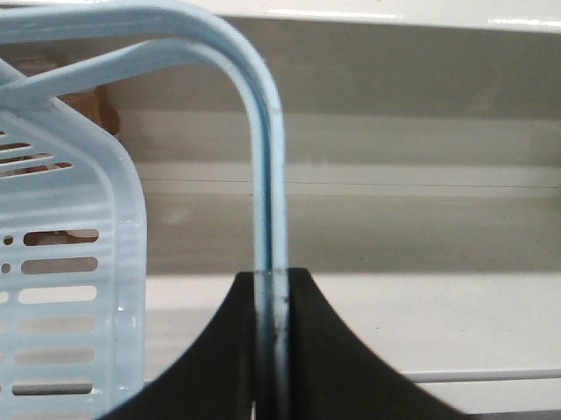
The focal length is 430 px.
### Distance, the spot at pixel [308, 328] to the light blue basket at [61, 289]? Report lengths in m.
0.201 m

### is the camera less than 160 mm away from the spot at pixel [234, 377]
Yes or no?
Yes

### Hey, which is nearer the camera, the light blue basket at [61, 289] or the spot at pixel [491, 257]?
The light blue basket at [61, 289]

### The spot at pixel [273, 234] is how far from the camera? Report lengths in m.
0.108 m

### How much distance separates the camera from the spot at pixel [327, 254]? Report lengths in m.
0.492 m

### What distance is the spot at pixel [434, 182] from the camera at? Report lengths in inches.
26.4 in

